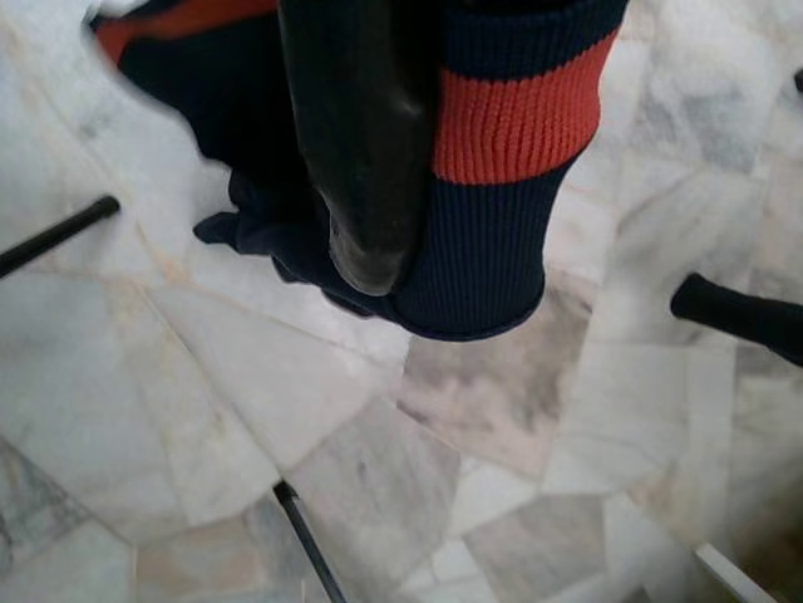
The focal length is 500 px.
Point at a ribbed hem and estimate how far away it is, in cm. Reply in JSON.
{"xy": [489, 47], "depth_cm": 5.4}
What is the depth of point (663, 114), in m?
0.748
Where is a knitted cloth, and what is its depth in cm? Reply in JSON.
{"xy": [520, 76], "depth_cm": 5.5}
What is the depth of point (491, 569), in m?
0.914
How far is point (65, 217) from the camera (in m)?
0.587
